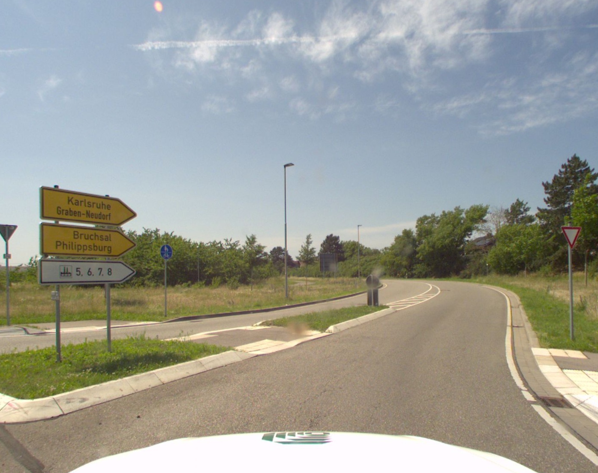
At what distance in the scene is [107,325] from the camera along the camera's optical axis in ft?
46.4

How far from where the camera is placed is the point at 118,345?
8.03 meters

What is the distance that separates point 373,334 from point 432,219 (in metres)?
70.8

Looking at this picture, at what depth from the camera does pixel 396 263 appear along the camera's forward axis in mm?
79596

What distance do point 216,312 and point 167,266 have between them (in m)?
37.8

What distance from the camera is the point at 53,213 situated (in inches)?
257

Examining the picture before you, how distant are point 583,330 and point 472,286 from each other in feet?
94.4

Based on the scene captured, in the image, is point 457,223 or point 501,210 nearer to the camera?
point 501,210

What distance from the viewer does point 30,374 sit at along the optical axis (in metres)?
5.77

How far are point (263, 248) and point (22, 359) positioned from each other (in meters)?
24.7

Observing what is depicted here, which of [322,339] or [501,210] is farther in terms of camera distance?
[501,210]

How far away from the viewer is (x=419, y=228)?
73873 mm

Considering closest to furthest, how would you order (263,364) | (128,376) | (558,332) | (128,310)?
1. (128,376)
2. (263,364)
3. (558,332)
4. (128,310)

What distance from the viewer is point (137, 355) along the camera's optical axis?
6.83 metres

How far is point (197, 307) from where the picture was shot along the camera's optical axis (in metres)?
18.7

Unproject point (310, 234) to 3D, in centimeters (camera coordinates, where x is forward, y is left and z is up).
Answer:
(4237, -108, 13)

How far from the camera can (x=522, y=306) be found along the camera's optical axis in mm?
18637

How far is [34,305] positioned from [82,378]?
57.4ft

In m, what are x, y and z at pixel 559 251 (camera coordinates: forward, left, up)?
(48.63, -29.88, -1.86)

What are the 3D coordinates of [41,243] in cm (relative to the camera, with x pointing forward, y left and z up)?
(637, 400, -11)

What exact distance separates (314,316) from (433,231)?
6081 cm

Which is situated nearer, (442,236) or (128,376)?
(128,376)

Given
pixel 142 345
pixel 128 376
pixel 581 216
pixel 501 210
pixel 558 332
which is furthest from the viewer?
pixel 501 210
